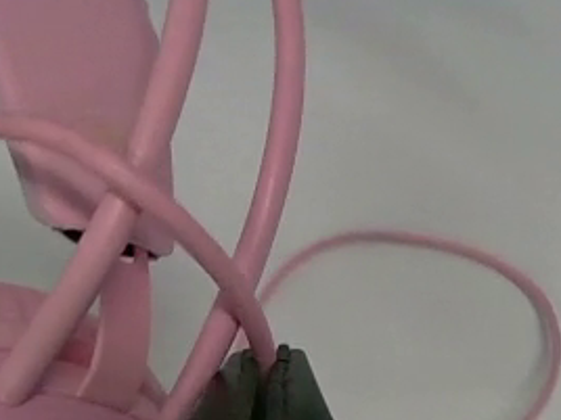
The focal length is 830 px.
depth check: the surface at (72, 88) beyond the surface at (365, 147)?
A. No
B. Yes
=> A
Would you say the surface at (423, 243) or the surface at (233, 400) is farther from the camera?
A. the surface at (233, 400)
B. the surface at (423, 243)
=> B
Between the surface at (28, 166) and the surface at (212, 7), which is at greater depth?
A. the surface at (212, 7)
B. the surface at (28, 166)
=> A
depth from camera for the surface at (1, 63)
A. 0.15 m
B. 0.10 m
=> A
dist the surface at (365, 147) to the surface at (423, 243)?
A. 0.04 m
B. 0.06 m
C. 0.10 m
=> B
